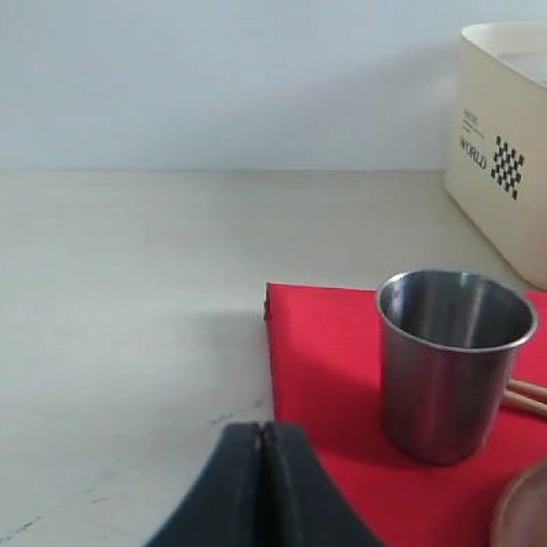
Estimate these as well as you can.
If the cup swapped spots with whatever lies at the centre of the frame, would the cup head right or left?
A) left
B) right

A

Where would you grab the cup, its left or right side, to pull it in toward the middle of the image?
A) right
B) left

B

